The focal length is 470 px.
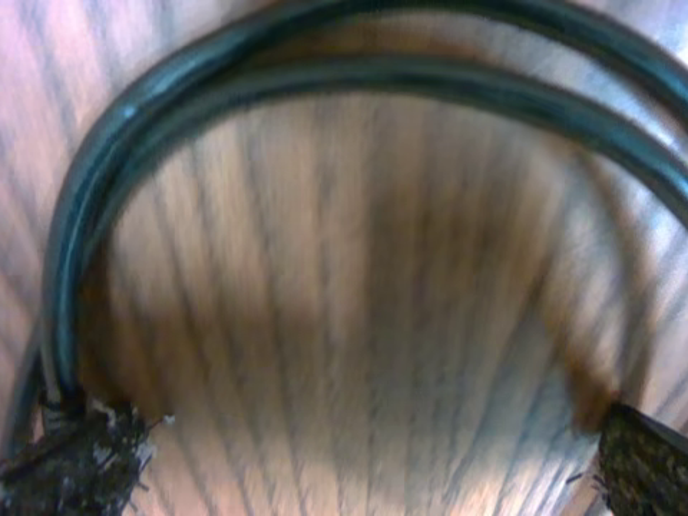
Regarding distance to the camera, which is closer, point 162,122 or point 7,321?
point 162,122

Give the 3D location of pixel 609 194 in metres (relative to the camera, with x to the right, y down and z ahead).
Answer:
(0.042, -0.010, 0.071)

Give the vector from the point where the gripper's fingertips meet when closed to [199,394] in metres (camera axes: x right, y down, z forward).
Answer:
(-0.036, -0.007, 0.002)

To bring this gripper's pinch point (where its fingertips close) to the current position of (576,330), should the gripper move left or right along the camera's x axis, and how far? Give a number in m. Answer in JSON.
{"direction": "right", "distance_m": 0.037}

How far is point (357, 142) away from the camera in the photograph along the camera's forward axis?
6.9cm

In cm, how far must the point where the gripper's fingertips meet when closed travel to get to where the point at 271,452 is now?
2.7

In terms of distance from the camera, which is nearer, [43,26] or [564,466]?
[43,26]

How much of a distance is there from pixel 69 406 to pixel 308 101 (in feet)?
0.240

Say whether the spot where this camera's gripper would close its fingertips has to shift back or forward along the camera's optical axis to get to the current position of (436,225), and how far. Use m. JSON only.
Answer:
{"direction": "back", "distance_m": 0.019}

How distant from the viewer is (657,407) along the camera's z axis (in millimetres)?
92

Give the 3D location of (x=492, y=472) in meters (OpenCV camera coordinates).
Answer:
(0.034, 0.049, 0.105)

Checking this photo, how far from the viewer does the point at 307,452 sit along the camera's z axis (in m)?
0.105

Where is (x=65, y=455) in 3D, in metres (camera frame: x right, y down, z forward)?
(-0.042, 0.030, 0.074)

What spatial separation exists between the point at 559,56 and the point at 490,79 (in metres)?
0.010

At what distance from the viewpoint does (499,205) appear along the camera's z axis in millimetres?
73

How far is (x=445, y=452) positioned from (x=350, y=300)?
1.80 inches

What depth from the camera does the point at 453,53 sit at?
0.061 m

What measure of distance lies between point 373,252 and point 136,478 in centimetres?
6.8

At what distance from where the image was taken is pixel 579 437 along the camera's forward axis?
9.8 cm

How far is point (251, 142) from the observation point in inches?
2.73

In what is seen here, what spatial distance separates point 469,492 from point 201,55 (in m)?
0.107

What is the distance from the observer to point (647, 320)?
8.2 centimetres

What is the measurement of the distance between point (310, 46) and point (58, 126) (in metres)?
0.040

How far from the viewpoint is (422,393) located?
94 mm

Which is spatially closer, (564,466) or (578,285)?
(578,285)
